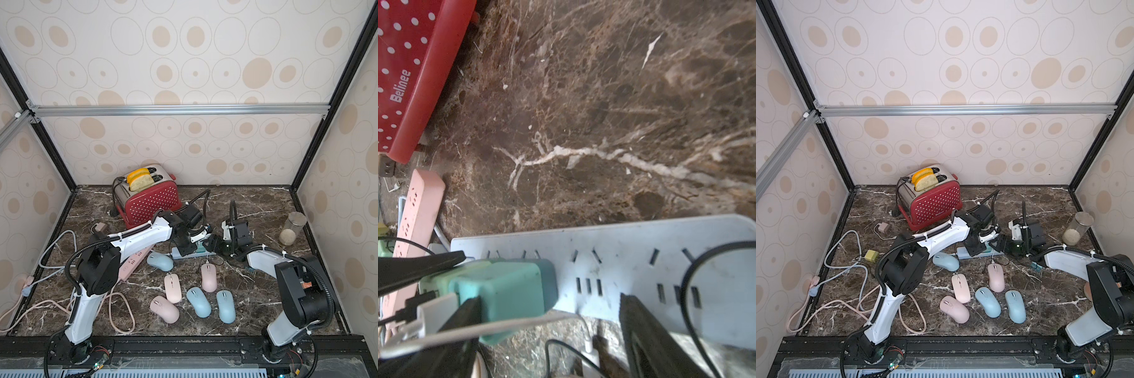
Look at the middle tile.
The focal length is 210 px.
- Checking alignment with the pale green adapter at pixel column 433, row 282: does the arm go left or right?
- For the pale green adapter at pixel column 433, row 282, it's left.
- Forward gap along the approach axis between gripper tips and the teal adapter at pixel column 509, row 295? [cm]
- About 0.8 centimetres.
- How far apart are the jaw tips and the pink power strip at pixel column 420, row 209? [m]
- That's about 0.234 metres.
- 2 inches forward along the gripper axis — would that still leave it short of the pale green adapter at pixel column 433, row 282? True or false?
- false
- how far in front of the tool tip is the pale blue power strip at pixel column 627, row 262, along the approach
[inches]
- Looks like 0.5 inches.
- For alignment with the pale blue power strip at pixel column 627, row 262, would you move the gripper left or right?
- The pale blue power strip at pixel column 627, row 262? right.
